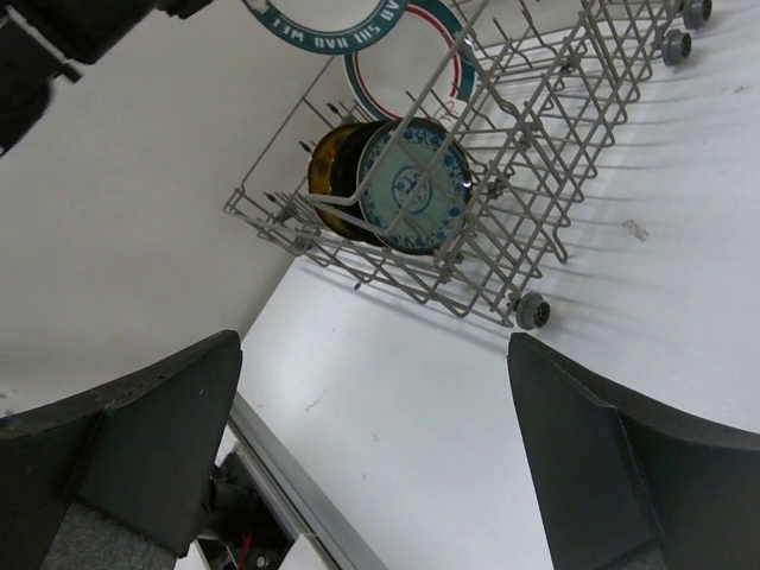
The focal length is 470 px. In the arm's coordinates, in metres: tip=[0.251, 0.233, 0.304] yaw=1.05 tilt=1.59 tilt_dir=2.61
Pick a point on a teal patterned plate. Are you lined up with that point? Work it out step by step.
Teal patterned plate: pixel (434, 216)
Going straight down, the gripper lands at: (646, 526)
Gap right in the image ≈ -0.102 m
Gap up in the image ≈ 0.323 m
Image right, in the arm's axes = (cos(yaw), sin(yaw)) = (cos(1.05), sin(1.05)) = (0.498, 0.867)
Image up, in the arm's axes = (-sin(yaw), cos(yaw)) = (-0.867, 0.498)
Move = gap right · image right + gap up · image up = -0.102 · (0.498, 0.867) + 0.323 · (-0.867, 0.498) = (-0.331, 0.072) m
Target = tip + move = (0.251, 0.233) + (-0.331, 0.072) = (-0.080, 0.305) m
Length of the move = √((-0.331)² + 0.072²) = 0.339 m
Lined up (within 0.02 m)? 0.339 ≥ 0.02, so no
